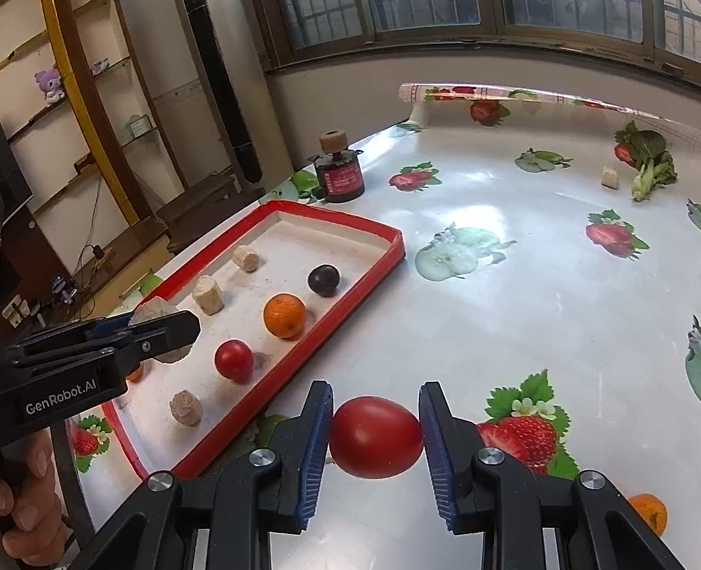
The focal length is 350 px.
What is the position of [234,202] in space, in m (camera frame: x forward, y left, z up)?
(1.295, 0.461, 0.328)

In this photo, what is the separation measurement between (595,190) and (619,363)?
0.887ft

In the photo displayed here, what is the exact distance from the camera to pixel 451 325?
25.9 centimetres

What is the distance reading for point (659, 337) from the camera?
0.630 ft

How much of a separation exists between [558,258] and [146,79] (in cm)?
227.1

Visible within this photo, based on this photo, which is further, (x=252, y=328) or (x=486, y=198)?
(x=486, y=198)

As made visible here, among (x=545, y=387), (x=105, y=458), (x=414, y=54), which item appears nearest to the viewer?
(x=545, y=387)

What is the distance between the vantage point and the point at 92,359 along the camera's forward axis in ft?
0.34

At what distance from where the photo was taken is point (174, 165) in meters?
1.80

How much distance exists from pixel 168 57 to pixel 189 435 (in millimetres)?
2258

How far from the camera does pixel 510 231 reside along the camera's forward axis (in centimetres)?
32.7

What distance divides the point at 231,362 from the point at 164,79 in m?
2.19

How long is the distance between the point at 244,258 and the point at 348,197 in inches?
6.46

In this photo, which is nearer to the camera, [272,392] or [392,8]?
[272,392]

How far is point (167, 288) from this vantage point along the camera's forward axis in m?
0.35

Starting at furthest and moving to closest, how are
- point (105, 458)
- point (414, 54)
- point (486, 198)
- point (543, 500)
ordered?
1. point (414, 54)
2. point (486, 198)
3. point (105, 458)
4. point (543, 500)

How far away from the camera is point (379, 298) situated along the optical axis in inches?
11.85

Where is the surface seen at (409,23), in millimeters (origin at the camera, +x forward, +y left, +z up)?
(1355, -264, 1312)

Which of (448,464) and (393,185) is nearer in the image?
(448,464)

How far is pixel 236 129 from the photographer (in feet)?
5.81

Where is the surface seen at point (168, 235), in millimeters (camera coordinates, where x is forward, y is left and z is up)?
(1654, 970, 270)

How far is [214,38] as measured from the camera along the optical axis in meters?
1.40

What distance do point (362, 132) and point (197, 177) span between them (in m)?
1.11
